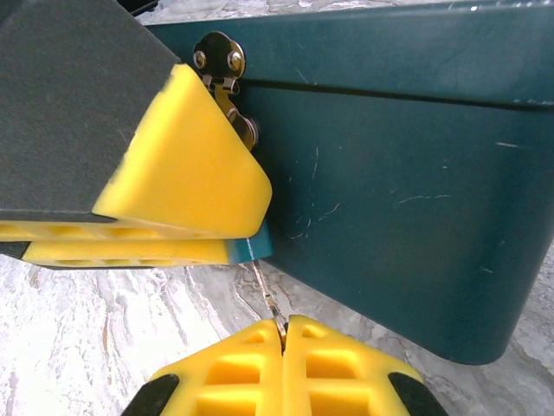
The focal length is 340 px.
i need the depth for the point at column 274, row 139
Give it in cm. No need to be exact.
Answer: 10 cm
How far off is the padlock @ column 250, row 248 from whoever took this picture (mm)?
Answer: 97 mm
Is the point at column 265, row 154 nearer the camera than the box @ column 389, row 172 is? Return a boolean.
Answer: false
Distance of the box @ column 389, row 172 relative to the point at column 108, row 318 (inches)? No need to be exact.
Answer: 7 in
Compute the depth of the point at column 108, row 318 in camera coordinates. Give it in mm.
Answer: 199 mm
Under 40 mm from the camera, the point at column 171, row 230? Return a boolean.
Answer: false
